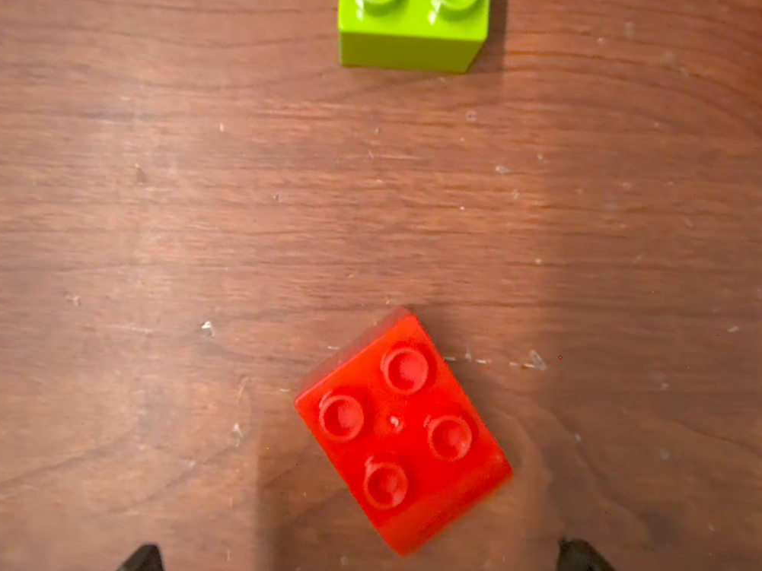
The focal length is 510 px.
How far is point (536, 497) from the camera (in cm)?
13.0
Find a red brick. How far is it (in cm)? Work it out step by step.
Pixel: (402, 431)
Opposite edges: (350, 355), (457, 516)
Size in pixels = √((457 − 350)² + (516 − 355)²) = 193 px
Real size ≈ 4.1 cm
Depth = focal length × real size / size in pixels = 510 × 4.1 / 193 = 10.8 cm
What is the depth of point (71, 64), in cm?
12.3
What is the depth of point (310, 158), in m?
0.12
